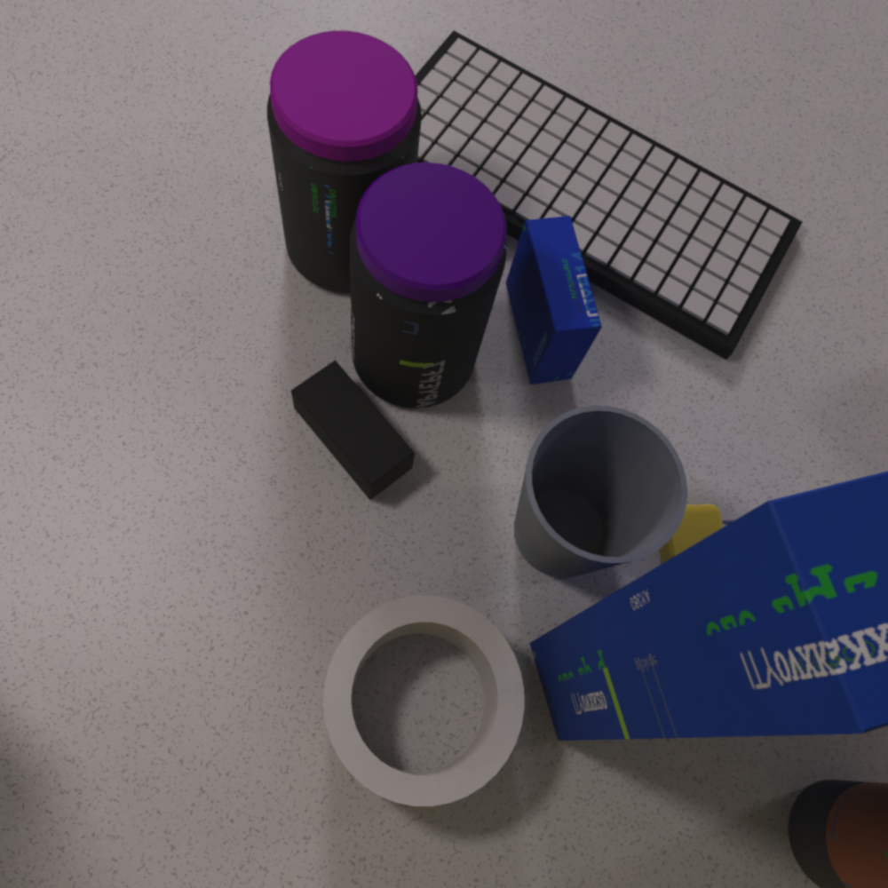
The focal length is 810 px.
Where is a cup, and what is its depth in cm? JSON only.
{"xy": [598, 493], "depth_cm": 49.9}
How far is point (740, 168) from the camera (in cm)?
62.3
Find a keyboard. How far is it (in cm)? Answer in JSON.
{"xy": [610, 190], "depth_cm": 58.4}
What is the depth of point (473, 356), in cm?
49.1
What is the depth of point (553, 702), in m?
0.46
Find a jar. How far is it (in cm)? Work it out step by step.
Position in the image: (423, 281)
Edge pixels: (350, 285), (498, 285)
Span in pixels = 498 − 350 = 148 px
Actual span ≈ 7.8 cm
Distance from the camera = focal length × actual span / span in pixels = 810 × 7.8 / 148 = 42.7 cm
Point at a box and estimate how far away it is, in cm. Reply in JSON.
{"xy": [739, 630], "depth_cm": 22.9}
